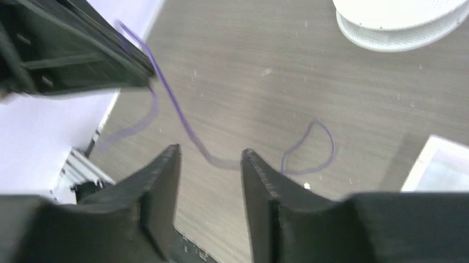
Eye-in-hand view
the white perforated plastic spool at (403, 40) depth:
425 mm
TCP lateral offset to the white perforated plastic spool at (403, 40):
312 mm right
